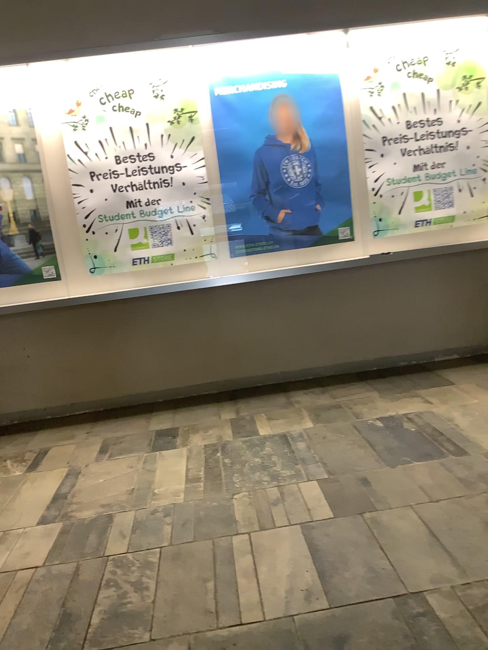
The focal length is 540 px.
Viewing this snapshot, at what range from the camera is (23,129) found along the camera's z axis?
331 centimetres

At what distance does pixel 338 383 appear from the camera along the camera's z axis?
11.6 ft

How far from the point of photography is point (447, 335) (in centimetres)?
378

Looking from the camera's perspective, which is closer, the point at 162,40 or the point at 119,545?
the point at 119,545

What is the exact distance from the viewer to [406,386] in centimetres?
330

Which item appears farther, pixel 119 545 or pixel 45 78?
pixel 45 78

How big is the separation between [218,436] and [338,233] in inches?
61.8

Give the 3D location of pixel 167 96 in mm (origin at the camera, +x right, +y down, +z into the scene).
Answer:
(-464, -1370, 3348)

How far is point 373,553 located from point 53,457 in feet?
5.97

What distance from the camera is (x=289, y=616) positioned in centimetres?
146

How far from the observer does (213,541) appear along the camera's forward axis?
6.14ft

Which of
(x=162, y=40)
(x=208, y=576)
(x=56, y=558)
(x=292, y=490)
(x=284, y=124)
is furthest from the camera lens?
(x=284, y=124)

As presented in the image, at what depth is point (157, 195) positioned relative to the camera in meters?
3.43

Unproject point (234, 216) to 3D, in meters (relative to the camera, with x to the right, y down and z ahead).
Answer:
(-0.06, -0.66, 3.49)

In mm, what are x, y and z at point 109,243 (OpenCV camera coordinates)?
(-848, -471, 3439)

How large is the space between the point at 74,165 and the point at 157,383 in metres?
1.50

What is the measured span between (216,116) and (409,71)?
4.16ft

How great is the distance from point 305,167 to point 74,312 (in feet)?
5.80

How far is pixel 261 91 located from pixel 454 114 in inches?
49.9

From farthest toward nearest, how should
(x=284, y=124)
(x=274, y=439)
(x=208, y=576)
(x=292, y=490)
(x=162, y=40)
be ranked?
(x=284, y=124) → (x=162, y=40) → (x=274, y=439) → (x=292, y=490) → (x=208, y=576)

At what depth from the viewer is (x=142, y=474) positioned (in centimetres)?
249

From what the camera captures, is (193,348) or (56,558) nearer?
(56,558)

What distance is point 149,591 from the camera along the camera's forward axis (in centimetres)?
164
